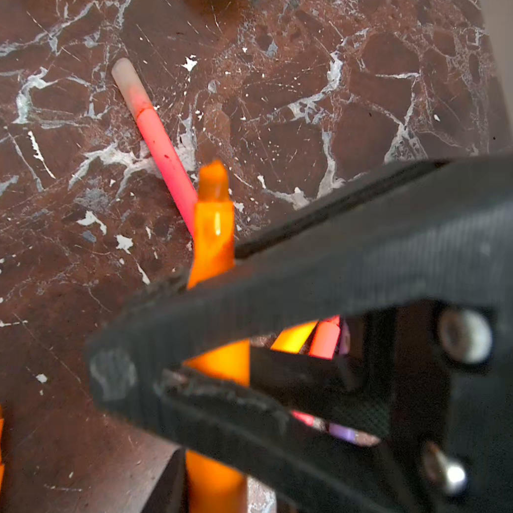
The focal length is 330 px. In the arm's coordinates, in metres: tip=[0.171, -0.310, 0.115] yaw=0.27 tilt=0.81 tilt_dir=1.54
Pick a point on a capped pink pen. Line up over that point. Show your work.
Capped pink pen: at (156, 141)
Where the gripper would land: (231, 470)
Gap right in the image ≈ -0.022 m
Gap up in the image ≈ 0.163 m
Image right, in the arm's axes = (cos(yaw), sin(yaw)) = (cos(0.27), sin(0.27)) = (0.964, 0.267)
Image up, in the arm's axes = (-sin(yaw), cos(yaw)) = (-0.267, 0.964)
Move = gap right * image right + gap up * image up = -0.022 * (0.964, 0.267) + 0.163 * (-0.267, 0.964) = (-0.065, 0.151) m
New position = tip + move = (0.171, -0.310) + (-0.065, 0.151) = (0.106, -0.159) m
Length of the move = sqrt((-0.065)^2 + 0.151^2) = 0.164 m
Lined up before moving (within 0.02 m)? 0.164 >= 0.02, so no
